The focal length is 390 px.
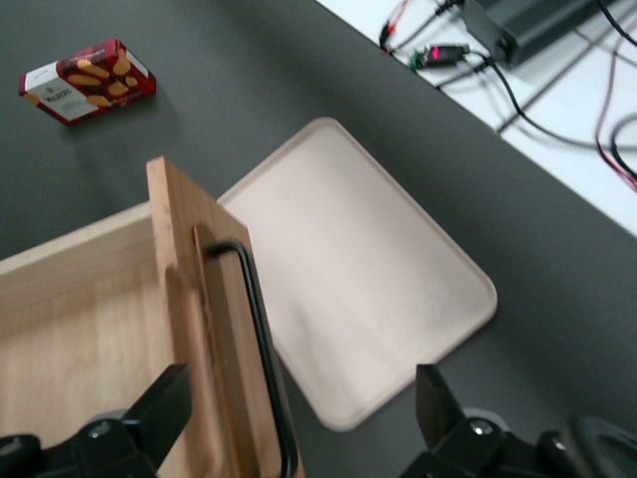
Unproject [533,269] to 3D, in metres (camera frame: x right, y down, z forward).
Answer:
(0.258, 0.036, 0.466)

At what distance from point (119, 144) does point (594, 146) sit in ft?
2.503

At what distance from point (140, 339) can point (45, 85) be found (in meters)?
0.611

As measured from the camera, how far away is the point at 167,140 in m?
0.682

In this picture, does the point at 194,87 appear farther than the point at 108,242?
Yes

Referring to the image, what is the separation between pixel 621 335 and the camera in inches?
16.64

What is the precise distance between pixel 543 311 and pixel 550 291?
2.6 centimetres

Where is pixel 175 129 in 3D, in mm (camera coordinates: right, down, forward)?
(-264, -197, 684)

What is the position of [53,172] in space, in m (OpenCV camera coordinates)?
(-0.522, -0.129, 0.735)

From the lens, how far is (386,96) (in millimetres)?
591

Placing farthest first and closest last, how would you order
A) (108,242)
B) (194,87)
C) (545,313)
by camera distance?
(194,87) > (545,313) > (108,242)

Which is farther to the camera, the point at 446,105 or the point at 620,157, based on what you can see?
the point at 446,105

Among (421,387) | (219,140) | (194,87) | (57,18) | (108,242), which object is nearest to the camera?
(421,387)

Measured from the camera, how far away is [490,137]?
1.734 feet

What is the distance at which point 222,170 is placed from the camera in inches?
24.84

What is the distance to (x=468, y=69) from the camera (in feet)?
1.866

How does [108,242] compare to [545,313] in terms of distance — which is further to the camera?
[545,313]

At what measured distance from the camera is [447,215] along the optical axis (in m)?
0.513

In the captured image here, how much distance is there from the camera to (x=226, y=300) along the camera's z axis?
237 mm

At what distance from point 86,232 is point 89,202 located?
47.2 centimetres

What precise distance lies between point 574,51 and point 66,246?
65.8cm

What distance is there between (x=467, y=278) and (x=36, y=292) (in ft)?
1.500

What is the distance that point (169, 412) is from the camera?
0.123 meters
